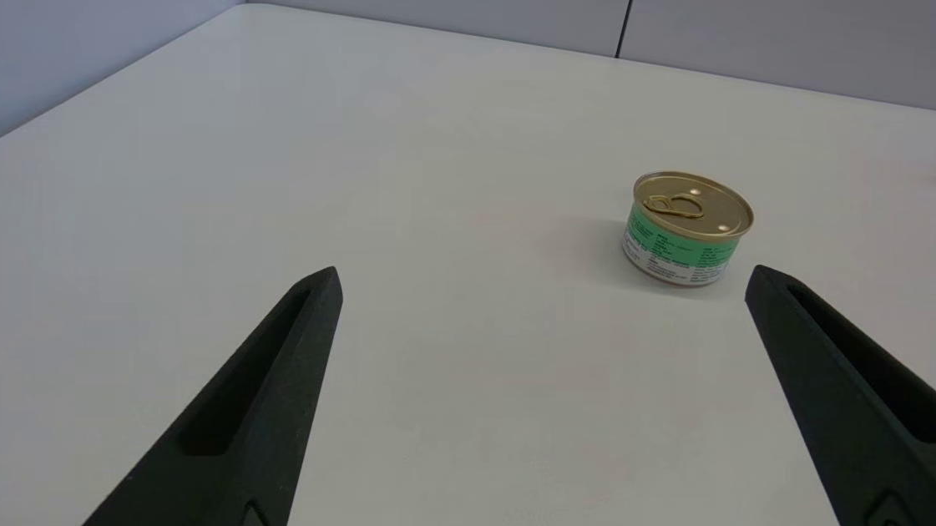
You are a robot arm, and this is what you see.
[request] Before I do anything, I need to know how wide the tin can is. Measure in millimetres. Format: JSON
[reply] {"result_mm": 59}
